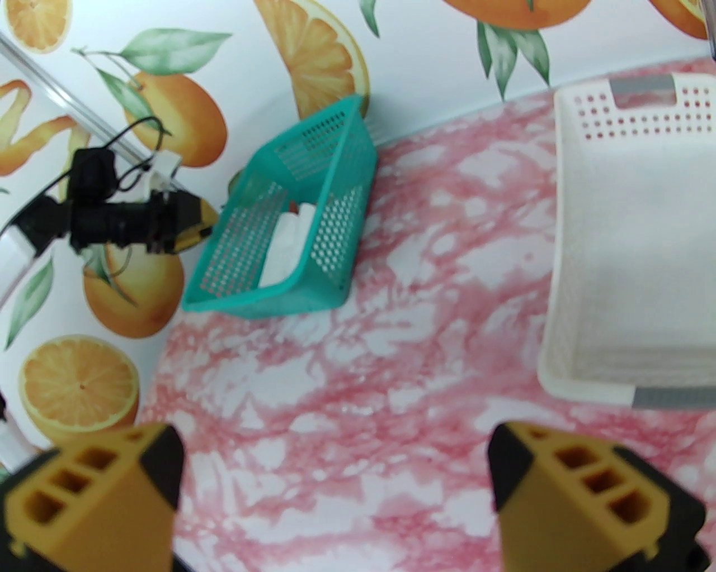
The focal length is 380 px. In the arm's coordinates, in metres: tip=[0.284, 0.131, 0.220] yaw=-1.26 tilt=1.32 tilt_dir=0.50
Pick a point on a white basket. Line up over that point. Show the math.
White basket: at (559, 224)
Spot straight below the gripper: (516, 495)
Offset right in the picture ≈ 0.099 m
Offset up in the picture ≈ 0.150 m
Picture right, in the arm's axes = (cos(yaw), sin(yaw)) = (cos(-1.26), sin(-1.26)) = (0.306, -0.952)
Picture up, in the arm's axes = (-sin(yaw), cos(yaw)) = (0.952, 0.306)
Move = offset right * picture right + offset up * picture up = 0.099 * (0.306, -0.952) + 0.150 * (0.952, 0.306) = (0.173, -0.048) m
Goal = tip + move = (0.284, 0.131) + (0.173, -0.048) = (0.457, 0.083) m
Distance to move = sqrt(0.173^2 + (-0.048)^2) = 0.180 m
Lined up already (within 0.02 m)? 0.180 >= 0.02, so no
